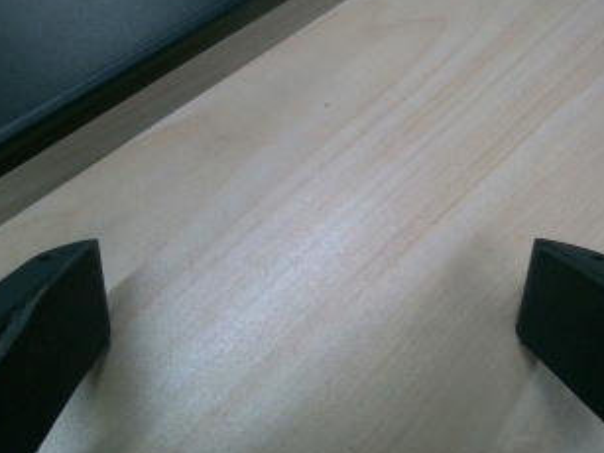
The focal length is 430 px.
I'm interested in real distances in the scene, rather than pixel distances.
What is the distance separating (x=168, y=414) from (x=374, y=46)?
15.3 cm

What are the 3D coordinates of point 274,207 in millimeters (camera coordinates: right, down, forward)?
(-9, -6, 139)

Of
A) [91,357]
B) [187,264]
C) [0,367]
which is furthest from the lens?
[187,264]

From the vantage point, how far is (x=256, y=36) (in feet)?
0.577

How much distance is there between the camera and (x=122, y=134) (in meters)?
0.150

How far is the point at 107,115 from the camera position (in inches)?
6.03

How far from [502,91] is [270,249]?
0.108 meters

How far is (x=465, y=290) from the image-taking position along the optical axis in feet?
0.425

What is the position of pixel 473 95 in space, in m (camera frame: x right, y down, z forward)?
(0.063, -0.049, 0.164)

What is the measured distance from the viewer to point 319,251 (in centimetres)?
13.3

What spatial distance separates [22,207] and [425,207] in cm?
13.3

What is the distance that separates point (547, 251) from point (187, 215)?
0.325 ft

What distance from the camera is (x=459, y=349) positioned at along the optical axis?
4.81 inches

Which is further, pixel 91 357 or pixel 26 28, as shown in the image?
pixel 26 28

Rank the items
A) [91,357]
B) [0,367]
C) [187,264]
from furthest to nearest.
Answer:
[187,264], [91,357], [0,367]

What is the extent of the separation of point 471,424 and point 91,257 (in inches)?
4.06

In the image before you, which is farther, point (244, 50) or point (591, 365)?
point (244, 50)

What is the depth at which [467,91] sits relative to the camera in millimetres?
163

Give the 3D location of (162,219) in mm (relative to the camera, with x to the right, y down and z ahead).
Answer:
(-46, -2, 136)

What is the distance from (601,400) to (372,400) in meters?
0.052

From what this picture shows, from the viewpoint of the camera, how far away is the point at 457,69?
169 millimetres

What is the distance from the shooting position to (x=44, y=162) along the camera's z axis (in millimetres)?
143

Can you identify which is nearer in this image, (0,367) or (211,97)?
(0,367)
